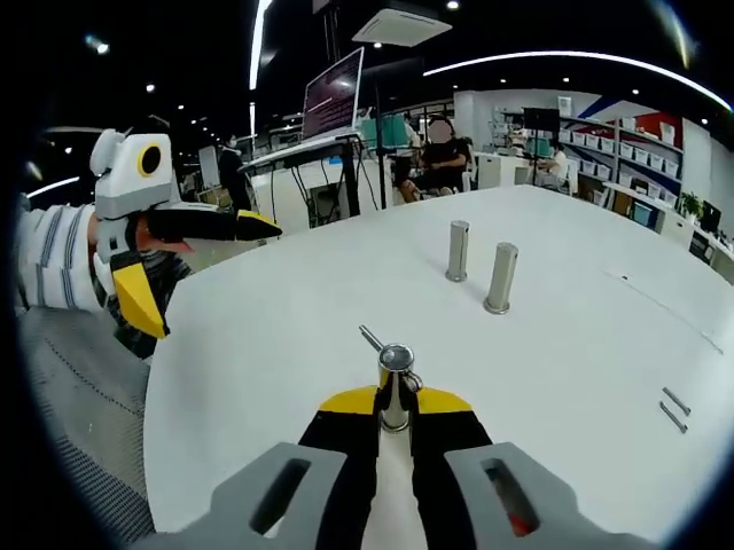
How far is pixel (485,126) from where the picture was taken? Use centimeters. It's roughly 444.3 centimeters from the lens.
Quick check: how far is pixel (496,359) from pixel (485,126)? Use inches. They're about 238.4 inches apart.
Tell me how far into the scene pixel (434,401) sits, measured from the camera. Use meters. About 0.089 meters.
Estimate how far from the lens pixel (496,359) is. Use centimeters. The depth is 16.7 centimeters.
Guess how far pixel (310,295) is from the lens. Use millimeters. About 263 millimeters.
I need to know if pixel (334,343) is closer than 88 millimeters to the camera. No.
